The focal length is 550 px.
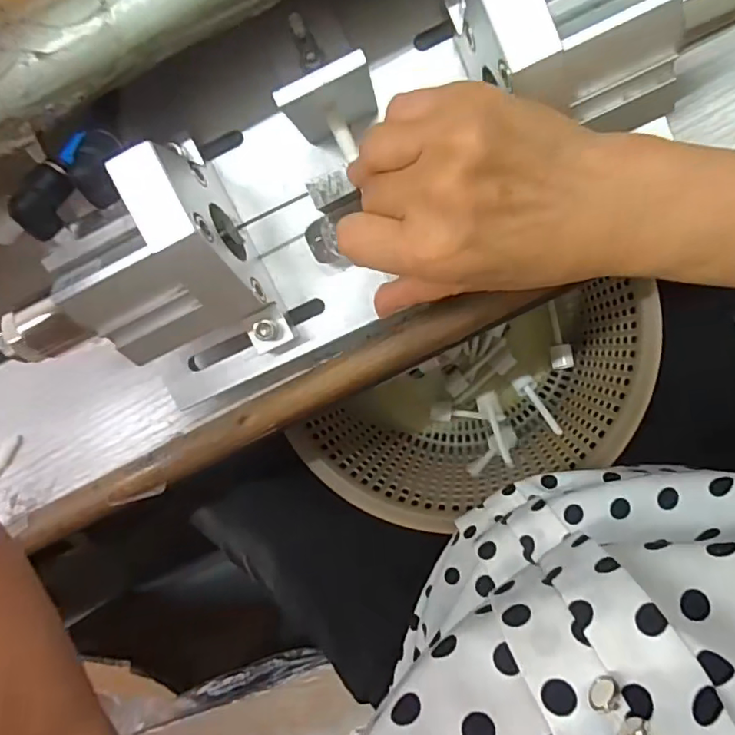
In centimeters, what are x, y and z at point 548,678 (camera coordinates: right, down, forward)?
(6.3, 10.6, 18.8)

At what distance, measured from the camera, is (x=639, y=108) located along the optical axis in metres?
0.216

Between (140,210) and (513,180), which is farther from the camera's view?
(140,210)

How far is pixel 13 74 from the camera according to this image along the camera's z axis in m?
0.201

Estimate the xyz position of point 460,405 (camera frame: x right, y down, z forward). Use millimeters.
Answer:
(96, 38, 557)

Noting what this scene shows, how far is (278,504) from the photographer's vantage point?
0.464 meters

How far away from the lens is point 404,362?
0.966 ft

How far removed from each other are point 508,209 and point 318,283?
0.126 metres

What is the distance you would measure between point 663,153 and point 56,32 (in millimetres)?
216

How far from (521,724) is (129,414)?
0.260 metres

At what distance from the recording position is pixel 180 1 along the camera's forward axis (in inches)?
7.66

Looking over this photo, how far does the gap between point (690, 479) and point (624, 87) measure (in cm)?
17.7

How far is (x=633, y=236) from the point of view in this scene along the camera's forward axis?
186 millimetres

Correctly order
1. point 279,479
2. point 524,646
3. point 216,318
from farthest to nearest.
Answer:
point 279,479, point 216,318, point 524,646

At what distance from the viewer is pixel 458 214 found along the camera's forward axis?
174mm

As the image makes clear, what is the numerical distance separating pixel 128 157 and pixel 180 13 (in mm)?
54

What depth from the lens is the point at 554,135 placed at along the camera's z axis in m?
0.180

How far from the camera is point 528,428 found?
21.42 inches

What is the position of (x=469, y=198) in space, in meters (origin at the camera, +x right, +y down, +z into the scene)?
(0.033, -0.054, 0.172)

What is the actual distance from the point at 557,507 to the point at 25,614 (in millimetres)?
249

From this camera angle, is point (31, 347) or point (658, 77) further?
point (31, 347)

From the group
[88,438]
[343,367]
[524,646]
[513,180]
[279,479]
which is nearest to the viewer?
[513,180]
